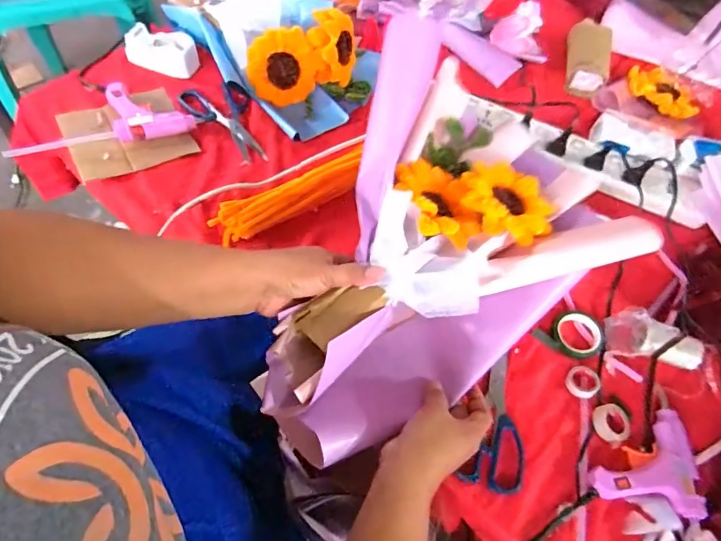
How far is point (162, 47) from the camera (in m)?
0.695
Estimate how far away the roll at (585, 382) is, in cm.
51.5
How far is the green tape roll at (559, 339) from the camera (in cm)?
54.0
